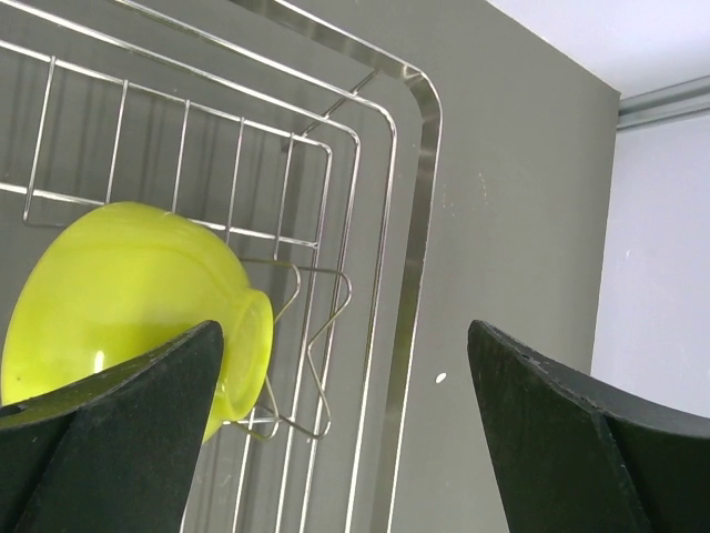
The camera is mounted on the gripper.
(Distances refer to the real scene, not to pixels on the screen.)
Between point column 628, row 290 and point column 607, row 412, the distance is fifty-two centimetres.
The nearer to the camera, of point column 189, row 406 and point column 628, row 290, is point column 189, row 406.
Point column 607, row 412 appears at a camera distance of seven centimetres.
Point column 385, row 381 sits thirty-four centimetres from the camera.
